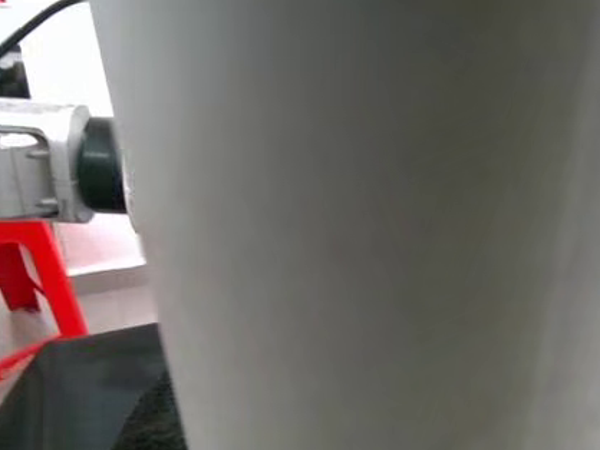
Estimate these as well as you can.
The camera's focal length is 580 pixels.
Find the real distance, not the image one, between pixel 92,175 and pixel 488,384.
~9.7 inches

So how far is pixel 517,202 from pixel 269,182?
~0.7 inches

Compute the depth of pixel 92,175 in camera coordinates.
~10.5 inches

